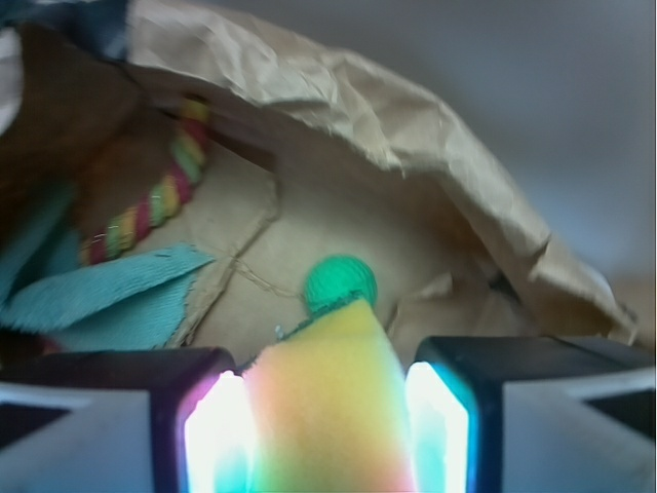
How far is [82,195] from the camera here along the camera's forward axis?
0.622 feet

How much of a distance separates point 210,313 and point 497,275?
186 mm

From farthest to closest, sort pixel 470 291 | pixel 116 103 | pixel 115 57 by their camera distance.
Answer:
pixel 470 291 → pixel 116 103 → pixel 115 57

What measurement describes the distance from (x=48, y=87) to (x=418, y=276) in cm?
22.2

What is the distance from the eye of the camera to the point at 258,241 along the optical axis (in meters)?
0.220

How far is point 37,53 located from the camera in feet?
0.364

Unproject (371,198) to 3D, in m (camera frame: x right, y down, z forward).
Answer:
(0.038, -0.035, 0.223)

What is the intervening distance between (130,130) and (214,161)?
52 mm

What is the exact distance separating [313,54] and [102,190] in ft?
0.515

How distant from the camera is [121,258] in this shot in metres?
0.177

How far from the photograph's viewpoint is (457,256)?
22.6 cm

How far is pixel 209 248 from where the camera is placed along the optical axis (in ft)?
0.691

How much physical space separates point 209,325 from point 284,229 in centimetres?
7.7

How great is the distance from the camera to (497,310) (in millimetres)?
218

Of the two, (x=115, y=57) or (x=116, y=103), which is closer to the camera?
(x=115, y=57)

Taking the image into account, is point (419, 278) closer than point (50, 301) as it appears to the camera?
No

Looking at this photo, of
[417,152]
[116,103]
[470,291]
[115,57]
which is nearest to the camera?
[115,57]

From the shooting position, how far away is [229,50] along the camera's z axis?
0.099m

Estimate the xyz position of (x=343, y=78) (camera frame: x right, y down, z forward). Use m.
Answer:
(0.010, -0.058, 0.113)

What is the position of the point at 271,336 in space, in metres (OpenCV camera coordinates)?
(-0.026, 0.054, 0.214)

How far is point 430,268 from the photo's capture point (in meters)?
0.228

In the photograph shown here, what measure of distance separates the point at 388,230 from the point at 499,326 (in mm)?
95
